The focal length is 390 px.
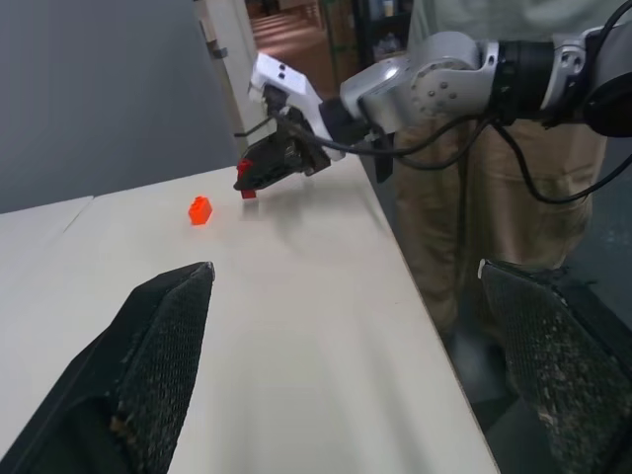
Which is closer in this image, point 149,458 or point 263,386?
point 149,458

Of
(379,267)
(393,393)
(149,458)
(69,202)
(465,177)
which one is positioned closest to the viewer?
(149,458)

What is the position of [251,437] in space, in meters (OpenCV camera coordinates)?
(-0.036, 0.109, 0.211)

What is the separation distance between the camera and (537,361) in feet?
0.259

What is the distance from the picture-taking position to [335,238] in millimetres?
352

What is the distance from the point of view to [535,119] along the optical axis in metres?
0.306

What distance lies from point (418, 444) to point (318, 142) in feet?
0.752

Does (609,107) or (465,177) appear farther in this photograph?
(465,177)

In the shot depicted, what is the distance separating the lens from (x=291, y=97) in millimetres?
318

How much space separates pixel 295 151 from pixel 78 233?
0.304 m

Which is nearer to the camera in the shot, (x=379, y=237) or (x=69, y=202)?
(x=379, y=237)

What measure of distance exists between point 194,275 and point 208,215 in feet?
1.169

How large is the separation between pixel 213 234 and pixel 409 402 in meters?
0.260

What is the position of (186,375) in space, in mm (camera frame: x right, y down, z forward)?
(-28, 29, 82)

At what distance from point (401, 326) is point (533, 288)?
0.184 m

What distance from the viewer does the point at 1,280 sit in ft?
1.350

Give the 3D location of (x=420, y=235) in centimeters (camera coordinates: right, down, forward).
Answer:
(24.2, -0.9, 90.9)

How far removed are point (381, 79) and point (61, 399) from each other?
0.312 metres

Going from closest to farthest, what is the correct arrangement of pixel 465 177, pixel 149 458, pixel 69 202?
pixel 149 458
pixel 69 202
pixel 465 177

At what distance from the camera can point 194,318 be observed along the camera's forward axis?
0.290 feet

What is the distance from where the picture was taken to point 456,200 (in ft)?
2.742

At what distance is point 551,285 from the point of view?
0.077 metres

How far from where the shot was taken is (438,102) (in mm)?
303
